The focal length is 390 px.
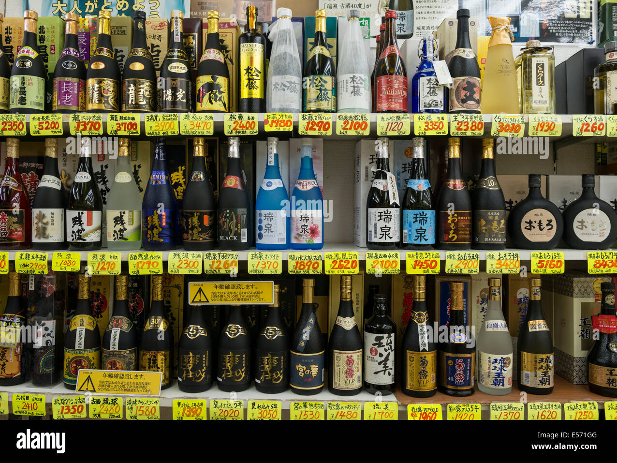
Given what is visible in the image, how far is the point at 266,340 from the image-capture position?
51.8 inches

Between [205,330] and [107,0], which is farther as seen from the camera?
[107,0]

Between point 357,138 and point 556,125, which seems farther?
point 357,138

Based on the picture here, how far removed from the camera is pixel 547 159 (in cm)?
159

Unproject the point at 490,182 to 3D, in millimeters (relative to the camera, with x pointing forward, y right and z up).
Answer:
(1338, 623, 167)

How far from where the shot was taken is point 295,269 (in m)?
1.19

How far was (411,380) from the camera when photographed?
1260 mm

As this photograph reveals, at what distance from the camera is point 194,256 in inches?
46.5

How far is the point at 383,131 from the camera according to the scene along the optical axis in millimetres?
1198

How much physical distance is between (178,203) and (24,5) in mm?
1164

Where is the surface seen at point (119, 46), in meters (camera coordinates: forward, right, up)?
(1.37, -0.67, 0.65)

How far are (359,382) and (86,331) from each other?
0.94 meters

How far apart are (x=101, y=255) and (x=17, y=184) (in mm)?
520

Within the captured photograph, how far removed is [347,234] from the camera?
1.59 metres

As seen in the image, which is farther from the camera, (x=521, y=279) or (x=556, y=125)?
(x=521, y=279)

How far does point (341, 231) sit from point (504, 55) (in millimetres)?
849

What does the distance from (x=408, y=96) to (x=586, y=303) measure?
969mm

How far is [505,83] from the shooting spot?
4.40ft

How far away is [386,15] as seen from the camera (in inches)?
53.3
